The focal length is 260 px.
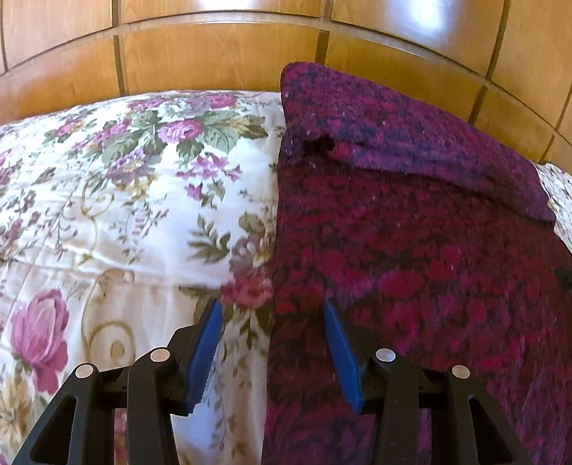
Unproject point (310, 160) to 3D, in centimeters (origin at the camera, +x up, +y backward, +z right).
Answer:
(6.2, -22.2, 2.1)

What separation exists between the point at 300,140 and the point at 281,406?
199 mm

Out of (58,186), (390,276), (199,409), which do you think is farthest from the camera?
(58,186)

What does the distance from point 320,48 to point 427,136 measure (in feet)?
1.025

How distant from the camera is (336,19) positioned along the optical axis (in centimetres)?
35.3

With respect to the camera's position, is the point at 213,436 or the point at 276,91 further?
the point at 276,91

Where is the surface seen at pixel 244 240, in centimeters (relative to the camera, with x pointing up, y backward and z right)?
(-0.5, -17.6, -2.8)

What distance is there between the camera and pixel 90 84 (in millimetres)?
391

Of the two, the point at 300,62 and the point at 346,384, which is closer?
the point at 346,384

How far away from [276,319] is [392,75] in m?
0.516

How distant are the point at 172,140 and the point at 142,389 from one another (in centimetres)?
26.5

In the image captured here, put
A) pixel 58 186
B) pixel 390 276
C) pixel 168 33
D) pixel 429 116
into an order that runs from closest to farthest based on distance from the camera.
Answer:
pixel 390 276 → pixel 58 186 → pixel 429 116 → pixel 168 33

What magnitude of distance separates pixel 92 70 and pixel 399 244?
63.5cm

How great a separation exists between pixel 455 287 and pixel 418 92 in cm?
48.2

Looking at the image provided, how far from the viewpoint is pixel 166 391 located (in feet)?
0.194

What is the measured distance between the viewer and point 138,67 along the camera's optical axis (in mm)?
393

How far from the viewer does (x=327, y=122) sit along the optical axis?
0.667ft

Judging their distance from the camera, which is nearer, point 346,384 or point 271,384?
point 346,384

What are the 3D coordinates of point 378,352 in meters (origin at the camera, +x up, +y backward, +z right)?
(-0.038, -0.074, 0.030)

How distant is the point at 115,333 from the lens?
4.57 inches

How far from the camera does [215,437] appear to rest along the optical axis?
0.293ft

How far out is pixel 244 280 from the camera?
0.153 meters

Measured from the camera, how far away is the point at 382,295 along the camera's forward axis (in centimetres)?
13.5
